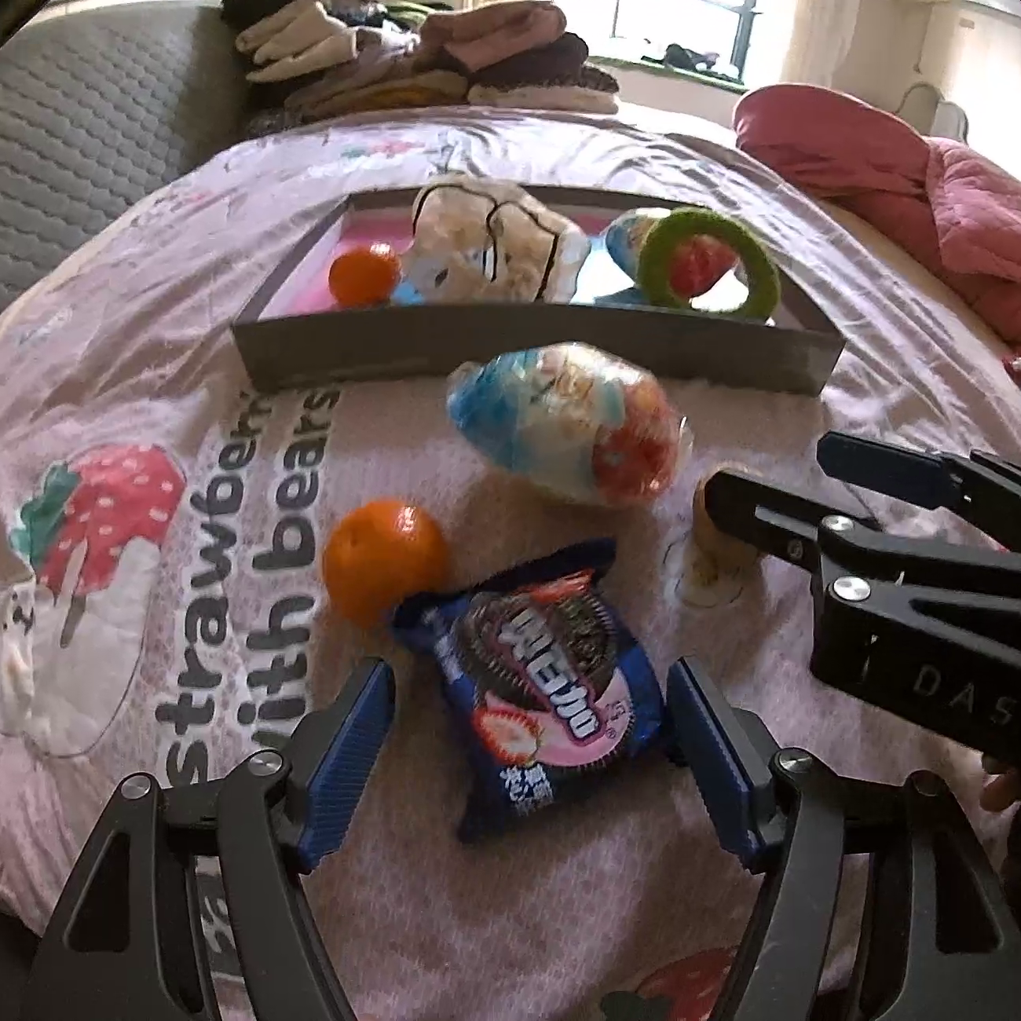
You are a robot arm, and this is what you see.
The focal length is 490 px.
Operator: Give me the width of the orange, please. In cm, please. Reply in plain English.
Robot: Around 3.8 centimetres, I'd say.
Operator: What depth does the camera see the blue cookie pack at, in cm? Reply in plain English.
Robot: About 10.7 centimetres from the camera.
